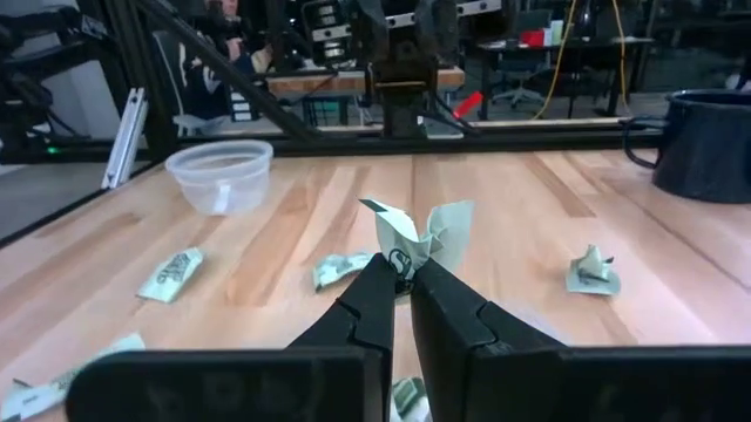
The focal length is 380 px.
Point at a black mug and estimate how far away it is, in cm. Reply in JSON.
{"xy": [702, 164], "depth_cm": 34.9}
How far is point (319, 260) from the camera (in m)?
0.30
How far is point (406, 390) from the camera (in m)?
0.18
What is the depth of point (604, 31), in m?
3.28
